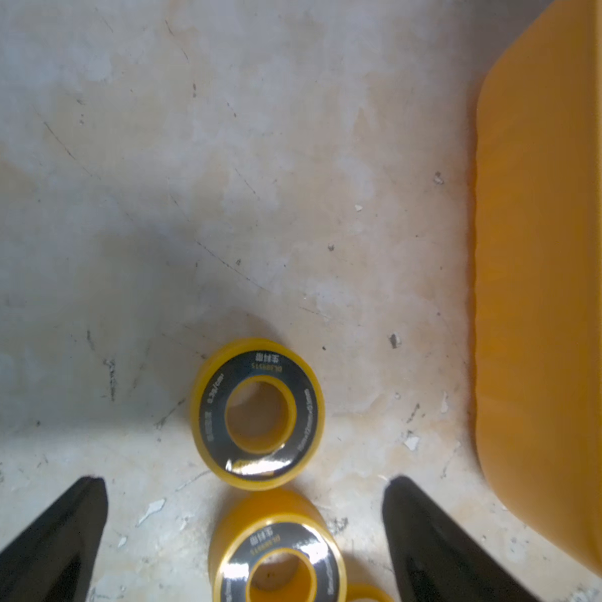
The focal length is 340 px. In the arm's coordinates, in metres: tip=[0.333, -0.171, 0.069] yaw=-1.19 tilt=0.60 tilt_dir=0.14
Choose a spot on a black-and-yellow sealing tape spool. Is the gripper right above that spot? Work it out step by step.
Black-and-yellow sealing tape spool: pixel (254, 462)
Spot straight below the gripper: (236, 451)
Offset right in the image ≈ 0.008 m
Offset up in the image ≈ -0.005 m
Image right, in the arm's axes = (cos(yaw), sin(yaw)) = (cos(-1.19), sin(-1.19)) = (0.372, -0.928)
Image up, in the arm's axes = (-sin(yaw), cos(yaw)) = (0.928, 0.372)
Move = offset right × image right + offset up × image up = 0.008 × (0.372, -0.928) + (-0.005) × (0.928, 0.372) = (-0.002, -0.009) m
Target = tip + move = (0.333, -0.171) + (-0.002, -0.009) = (0.331, -0.180) m
Distance to move = √((-0.002)² + (-0.009)²) = 0.009 m
Lined up (within 0.02 m)? 0.009 < 0.02, so yes
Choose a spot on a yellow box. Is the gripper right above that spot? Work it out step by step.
Yellow box: pixel (548, 333)
Spot straight below the gripper: (236, 451)
Offset right in the image ≈ 0.109 m
Offset up in the image ≈ 0.041 m
Image right, in the arm's axes = (cos(yaw), sin(yaw)) = (cos(-1.19), sin(-1.19)) = (0.372, -0.928)
Image up, in the arm's axes = (-sin(yaw), cos(yaw)) = (0.928, 0.372)
Move = offset right × image right + offset up × image up = 0.109 × (0.372, -0.928) + 0.041 × (0.928, 0.372) = (0.079, -0.086) m
Target = tip + move = (0.333, -0.171) + (0.079, -0.086) = (0.412, -0.257) m
Distance to move = √(0.079² + (-0.086)²) = 0.117 m
Lined up (within 0.02 m)? 0.117 ≥ 0.02, so no
